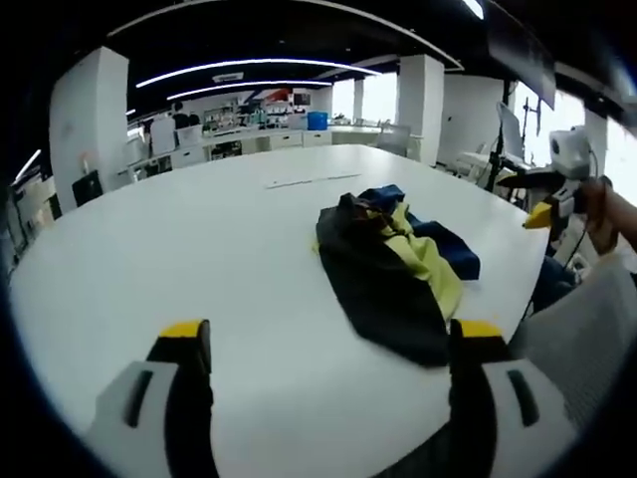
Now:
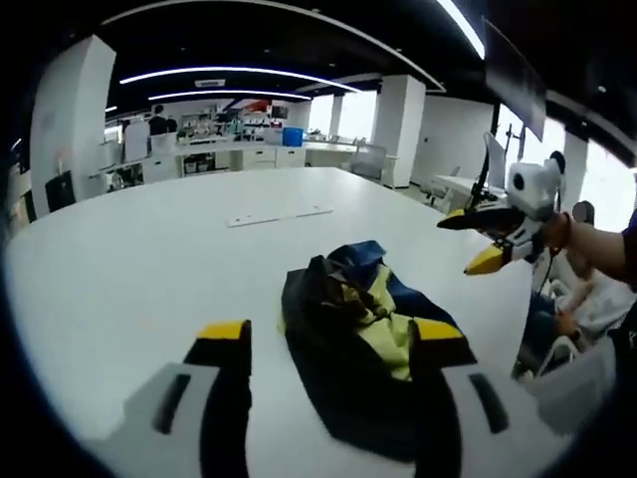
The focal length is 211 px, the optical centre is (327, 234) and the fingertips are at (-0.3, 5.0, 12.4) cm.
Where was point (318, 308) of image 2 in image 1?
[348, 226]
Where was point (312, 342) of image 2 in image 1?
[342, 253]
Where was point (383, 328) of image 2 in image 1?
[403, 243]
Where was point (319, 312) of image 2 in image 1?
[349, 229]
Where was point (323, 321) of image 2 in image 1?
[352, 236]
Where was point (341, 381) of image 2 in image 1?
[369, 284]
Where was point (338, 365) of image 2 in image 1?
[366, 270]
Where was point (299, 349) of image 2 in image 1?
[331, 259]
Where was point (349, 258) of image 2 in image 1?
[373, 196]
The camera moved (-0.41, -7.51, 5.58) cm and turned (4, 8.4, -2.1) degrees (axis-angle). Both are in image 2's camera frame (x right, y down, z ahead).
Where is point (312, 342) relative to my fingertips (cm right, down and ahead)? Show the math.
In image 1: (342, 253)
Lens distortion: too large to triangulate
Depth by eye ≈ 20.5 cm
Right of the camera ≈ -1.7 cm
Down from the camera ≈ 11.6 cm
Offset = (right, down, depth) - fingertips = (-1.7, 11.6, 20.5) - (-0.3, 5.0, 12.4) = (-1.4, 6.6, 8.1) cm
Between the fingers? no
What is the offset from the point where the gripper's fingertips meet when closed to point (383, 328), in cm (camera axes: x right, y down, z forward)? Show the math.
In image 1: (403, 243)
Lens distortion: too large to triangulate
Depth by eye ≈ 21.2 cm
Right of the camera ≈ 6.2 cm
Down from the camera ≈ 10.5 cm
Offset = (right, down, depth) - fingertips = (6.2, 10.5, 21.2) - (-0.3, 5.0, 12.4) = (6.5, 5.5, 8.8) cm
Between the fingers? no
